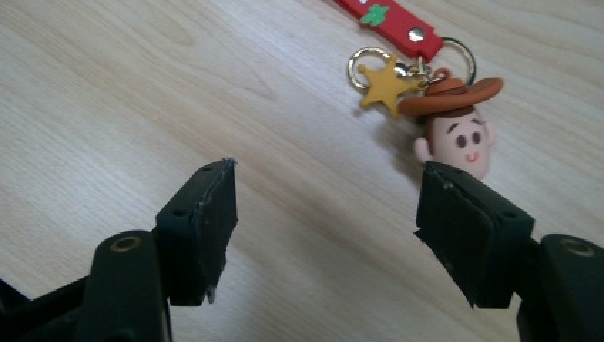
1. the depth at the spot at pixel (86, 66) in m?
0.149 m
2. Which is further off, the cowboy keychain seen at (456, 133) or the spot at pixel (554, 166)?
the spot at pixel (554, 166)
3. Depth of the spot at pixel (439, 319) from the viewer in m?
0.135 m
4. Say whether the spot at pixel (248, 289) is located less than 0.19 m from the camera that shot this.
yes
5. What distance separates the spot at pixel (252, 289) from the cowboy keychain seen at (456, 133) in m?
0.107 m
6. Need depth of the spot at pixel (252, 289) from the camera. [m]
0.135 m
